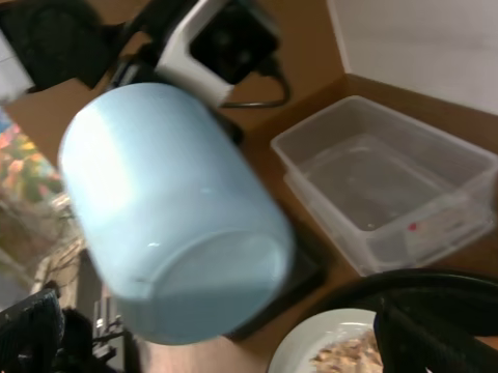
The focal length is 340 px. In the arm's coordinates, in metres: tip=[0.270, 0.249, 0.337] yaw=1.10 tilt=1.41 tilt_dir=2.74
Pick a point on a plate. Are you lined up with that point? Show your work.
Plate: pixel (335, 325)
Where the gripper would land, going straight down: below the image
Offset right in the image ≈ 0.011 m
Offset up in the image ≈ 0.187 m
Image right, in the arm's axes = (cos(yaw), sin(yaw)) = (cos(1.10), sin(1.10)) = (0.454, 0.891)
Image up, in the arm's axes = (-sin(yaw), cos(yaw)) = (-0.891, 0.454)
Move = offset right * image right + offset up * image up = 0.011 * (0.454, 0.891) + 0.187 * (-0.891, 0.454) = (-0.162, 0.095) m
New position = tip + move = (0.270, 0.249) + (-0.162, 0.095) = (0.108, 0.344) m
Distance to move = sqrt((-0.162)^2 + 0.095^2) = 0.188 m
Lined up (within 0.02 m)? 0.188 >= 0.02, so no
